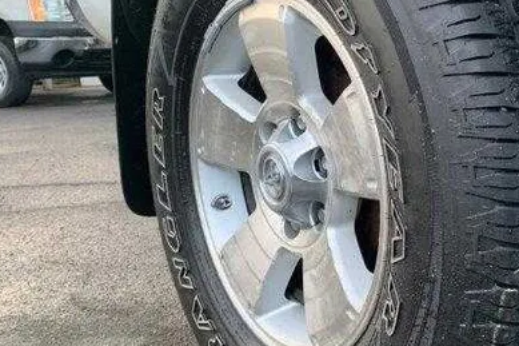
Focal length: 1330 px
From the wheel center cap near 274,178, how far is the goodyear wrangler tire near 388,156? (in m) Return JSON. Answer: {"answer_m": 0.3}
